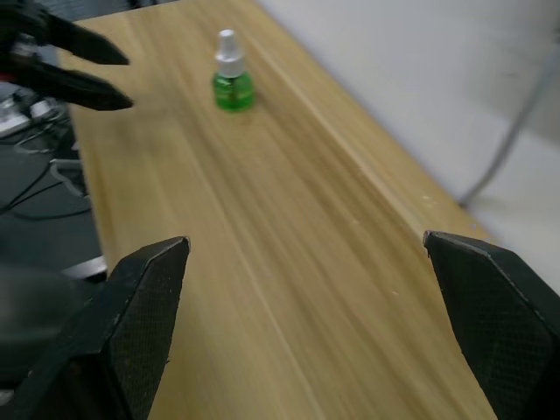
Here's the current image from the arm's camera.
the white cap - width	2.5 cm
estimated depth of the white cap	32.7 cm
